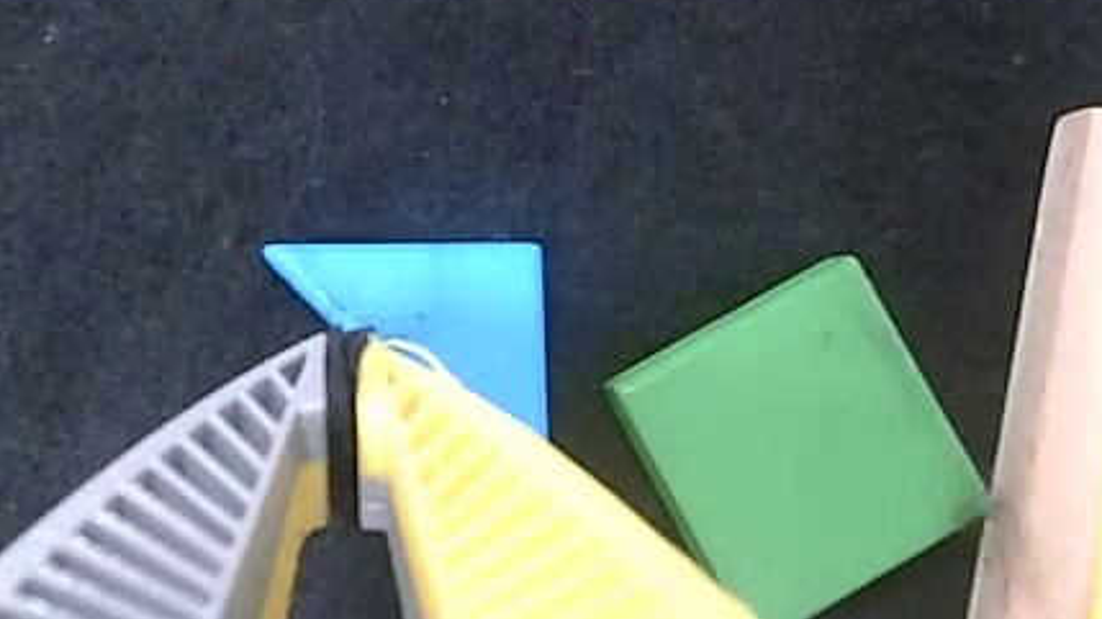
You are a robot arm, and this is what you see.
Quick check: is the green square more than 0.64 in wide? Yep
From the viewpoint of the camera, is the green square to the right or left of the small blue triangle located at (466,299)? right
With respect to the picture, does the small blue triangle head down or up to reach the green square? down
